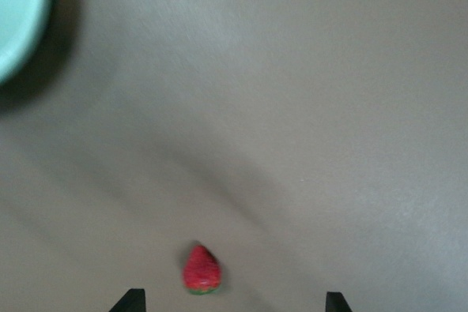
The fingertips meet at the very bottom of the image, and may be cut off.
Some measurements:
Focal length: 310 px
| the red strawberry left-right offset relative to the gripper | 3.0 centimeters to the left. |
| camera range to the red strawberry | 23.6 centimeters. |
